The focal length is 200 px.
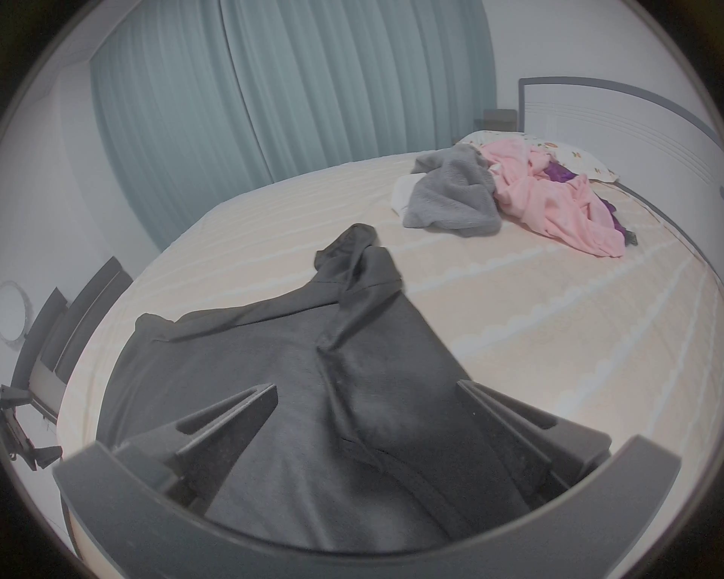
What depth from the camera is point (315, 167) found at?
1.21 meters

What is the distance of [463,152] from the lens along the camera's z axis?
23.0cm

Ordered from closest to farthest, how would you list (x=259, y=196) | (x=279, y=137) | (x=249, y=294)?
(x=249, y=294), (x=259, y=196), (x=279, y=137)

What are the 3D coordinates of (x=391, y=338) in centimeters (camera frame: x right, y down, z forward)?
(2.4, 3.8, 15.0)

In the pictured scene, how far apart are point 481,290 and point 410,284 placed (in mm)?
72

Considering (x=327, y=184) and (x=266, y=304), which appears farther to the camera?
(x=327, y=184)

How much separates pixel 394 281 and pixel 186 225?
7.024 feet

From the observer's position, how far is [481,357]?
13.0 centimetres

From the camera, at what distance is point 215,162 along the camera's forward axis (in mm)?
1081

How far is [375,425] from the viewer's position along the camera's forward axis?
110 millimetres

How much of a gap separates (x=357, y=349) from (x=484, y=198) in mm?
260

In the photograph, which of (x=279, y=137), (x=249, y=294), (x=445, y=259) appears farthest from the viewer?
(x=279, y=137)

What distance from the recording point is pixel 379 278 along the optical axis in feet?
0.59

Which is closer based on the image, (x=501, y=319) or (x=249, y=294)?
(x=501, y=319)

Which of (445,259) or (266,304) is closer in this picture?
(266,304)

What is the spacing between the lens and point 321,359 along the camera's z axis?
0.15 m

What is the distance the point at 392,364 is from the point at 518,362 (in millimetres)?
99

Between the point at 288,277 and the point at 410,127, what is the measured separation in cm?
139.0

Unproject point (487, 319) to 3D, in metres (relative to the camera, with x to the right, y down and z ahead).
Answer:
(0.110, 0.026, 0.151)

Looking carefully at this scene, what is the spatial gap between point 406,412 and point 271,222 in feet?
1.55

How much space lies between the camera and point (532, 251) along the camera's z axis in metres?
0.20

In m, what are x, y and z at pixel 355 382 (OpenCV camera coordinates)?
(-0.005, 0.066, 0.132)

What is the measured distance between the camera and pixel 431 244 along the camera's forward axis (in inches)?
9.57
